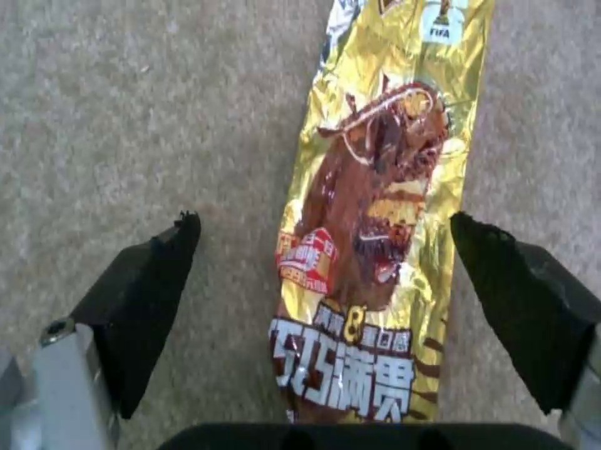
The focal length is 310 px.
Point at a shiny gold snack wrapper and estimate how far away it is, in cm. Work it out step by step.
Pixel: (364, 254)
Edge pixels: (288, 196), (449, 218)
Span in the image = √((449 − 288)² + (218 − 196)²) = 162 px
True span ≈ 6.8 cm
Distance from the camera = focal length × true span ÷ span in the image = 310 × 6.8 ÷ 162 = 13.0 cm
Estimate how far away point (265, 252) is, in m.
0.130
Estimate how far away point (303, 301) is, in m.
0.113
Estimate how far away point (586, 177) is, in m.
0.175
